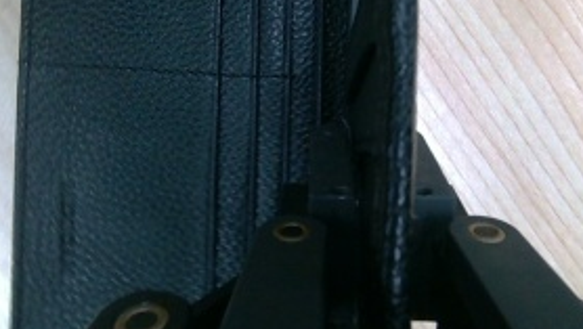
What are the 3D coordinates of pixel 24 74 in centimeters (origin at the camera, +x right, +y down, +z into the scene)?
(-7.2, -2.5, 12.6)

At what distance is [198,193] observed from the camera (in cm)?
12.4

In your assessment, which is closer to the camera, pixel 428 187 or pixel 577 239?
pixel 428 187

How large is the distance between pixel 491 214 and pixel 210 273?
9.7 centimetres

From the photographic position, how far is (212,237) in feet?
0.411

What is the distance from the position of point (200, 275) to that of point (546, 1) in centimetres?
14.8

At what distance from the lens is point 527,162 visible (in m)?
0.157

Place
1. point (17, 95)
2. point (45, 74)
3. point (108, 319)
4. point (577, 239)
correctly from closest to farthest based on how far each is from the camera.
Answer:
point (108, 319)
point (45, 74)
point (17, 95)
point (577, 239)

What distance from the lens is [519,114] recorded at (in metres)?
0.155

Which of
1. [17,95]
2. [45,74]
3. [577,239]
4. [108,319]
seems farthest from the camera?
[577,239]

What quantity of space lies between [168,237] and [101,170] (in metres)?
0.024

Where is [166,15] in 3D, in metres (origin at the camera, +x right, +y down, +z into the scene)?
(-0.033, -0.039, 0.120)

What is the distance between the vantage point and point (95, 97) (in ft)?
0.387

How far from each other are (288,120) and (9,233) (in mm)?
89

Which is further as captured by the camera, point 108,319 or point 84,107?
point 84,107

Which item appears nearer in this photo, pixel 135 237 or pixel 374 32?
pixel 374 32

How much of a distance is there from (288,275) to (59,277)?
79mm

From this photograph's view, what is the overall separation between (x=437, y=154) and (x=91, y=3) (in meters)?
0.114

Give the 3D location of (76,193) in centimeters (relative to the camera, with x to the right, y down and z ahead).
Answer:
(-5.3, 0.7, 11.8)

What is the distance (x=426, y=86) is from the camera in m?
0.152

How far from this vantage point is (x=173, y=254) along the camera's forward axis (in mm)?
123

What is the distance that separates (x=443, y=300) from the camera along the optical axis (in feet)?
0.237

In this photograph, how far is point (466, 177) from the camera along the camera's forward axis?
0.509 feet
